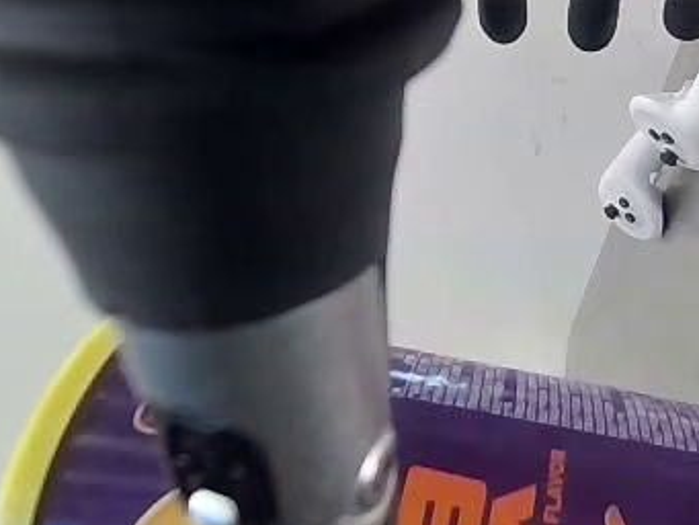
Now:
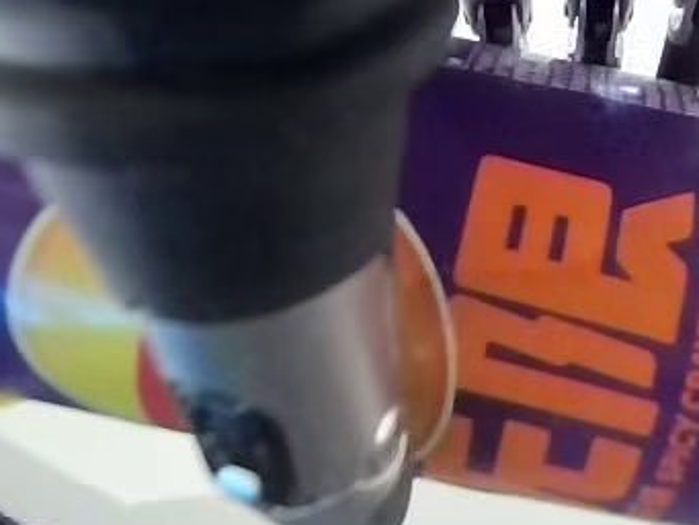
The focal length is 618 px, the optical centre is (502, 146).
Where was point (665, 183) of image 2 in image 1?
moved
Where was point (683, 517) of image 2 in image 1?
out of view
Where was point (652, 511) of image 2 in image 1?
out of view
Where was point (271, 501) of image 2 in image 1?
on the gripper
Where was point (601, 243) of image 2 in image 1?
moved
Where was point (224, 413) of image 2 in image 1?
on the gripper
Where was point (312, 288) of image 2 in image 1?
on the gripper
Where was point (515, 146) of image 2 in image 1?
moved
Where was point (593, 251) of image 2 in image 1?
moved
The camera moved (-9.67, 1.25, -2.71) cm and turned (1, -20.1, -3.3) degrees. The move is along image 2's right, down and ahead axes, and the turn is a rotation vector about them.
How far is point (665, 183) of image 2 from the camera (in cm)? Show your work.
Same point in image 1: it moved, so can't triangulate
Estimated depth ≈ 9.5 cm
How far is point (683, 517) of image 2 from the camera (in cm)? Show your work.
Same point in image 1: out of view, so can't triangulate
Estimated depth ≈ 9.6 cm
